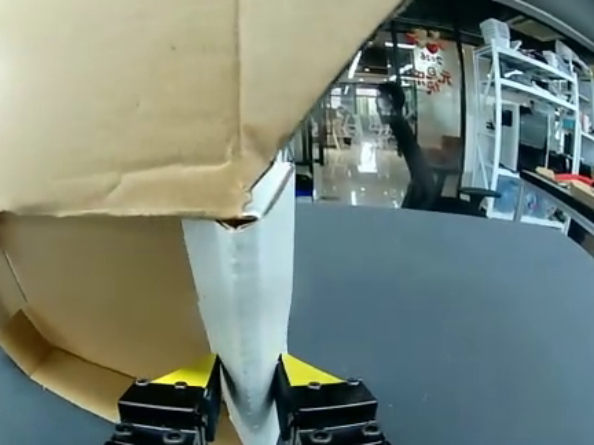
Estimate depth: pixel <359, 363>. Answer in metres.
Approximately 0.170m.

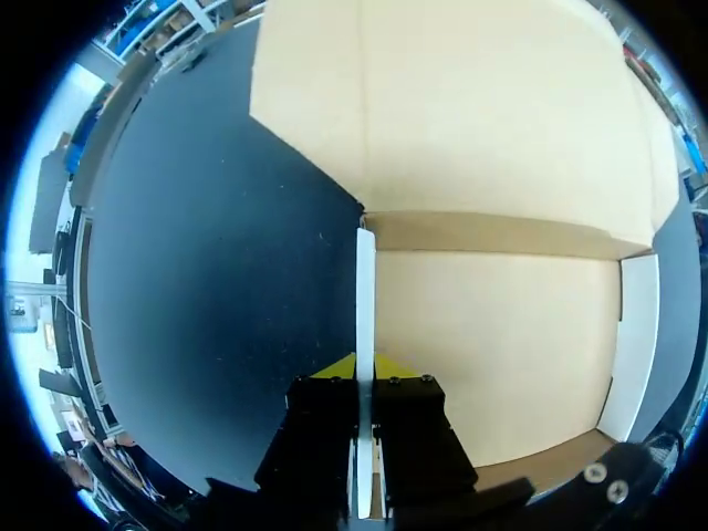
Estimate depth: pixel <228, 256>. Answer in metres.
Approximately 0.132m.

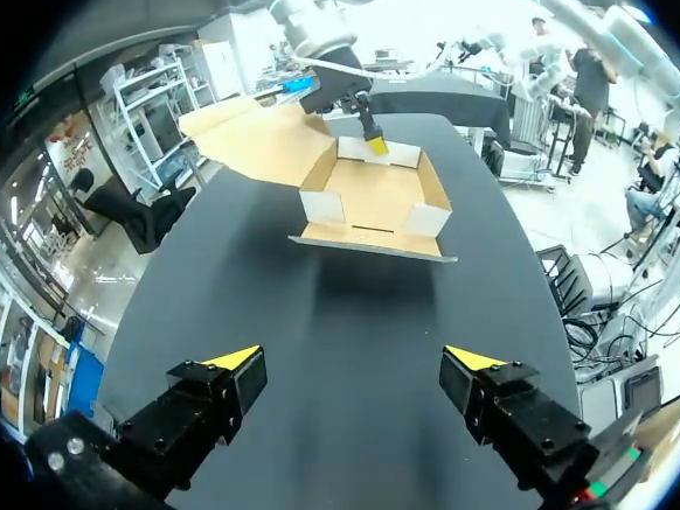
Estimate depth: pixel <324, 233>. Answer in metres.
Approximately 0.247m.

